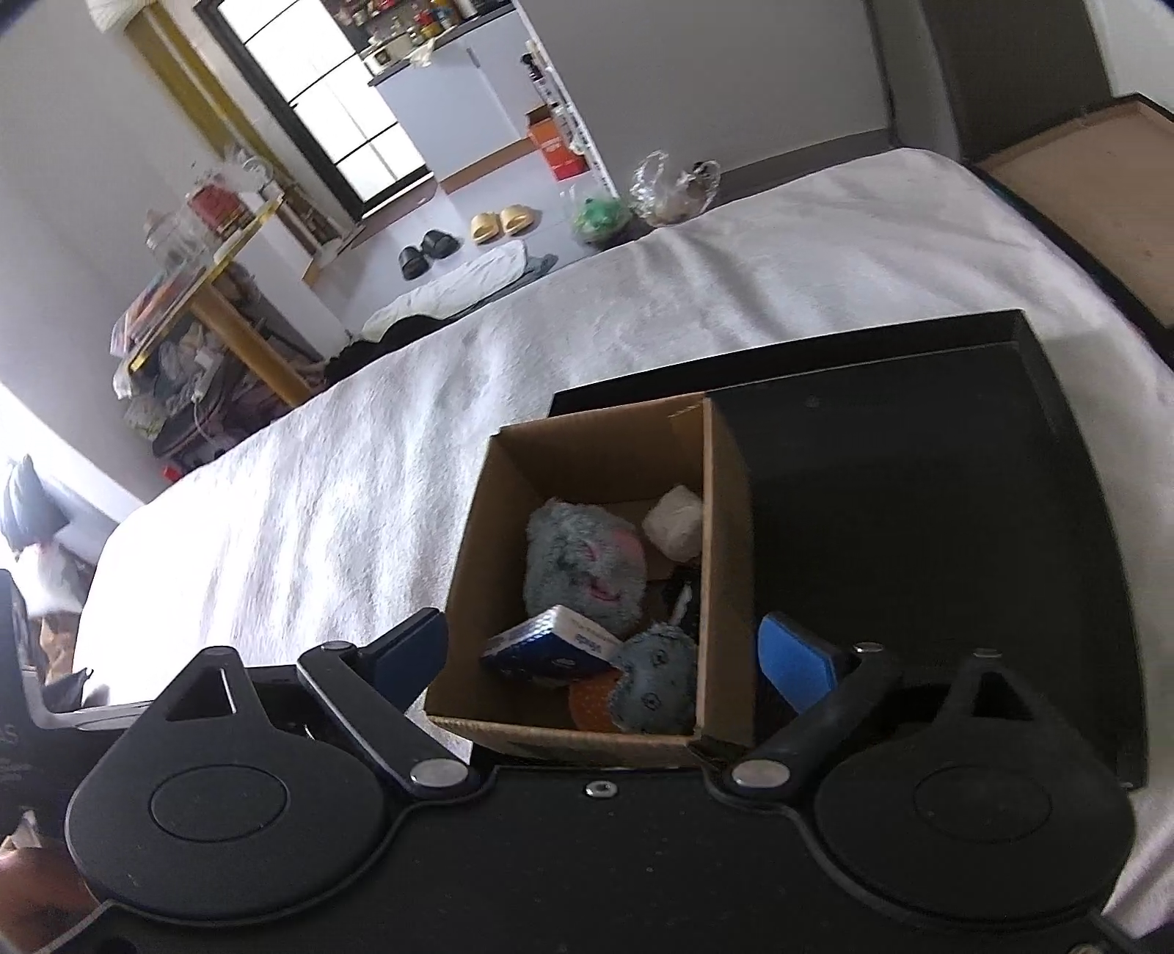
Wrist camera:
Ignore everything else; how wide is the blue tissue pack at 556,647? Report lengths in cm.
about 5.6 cm
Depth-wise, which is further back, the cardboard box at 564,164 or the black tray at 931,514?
the cardboard box
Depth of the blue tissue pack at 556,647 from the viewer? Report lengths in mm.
about 271 mm
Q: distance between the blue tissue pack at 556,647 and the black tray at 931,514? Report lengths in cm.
about 24.0 cm
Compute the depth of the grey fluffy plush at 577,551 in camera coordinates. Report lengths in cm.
about 31.0 cm
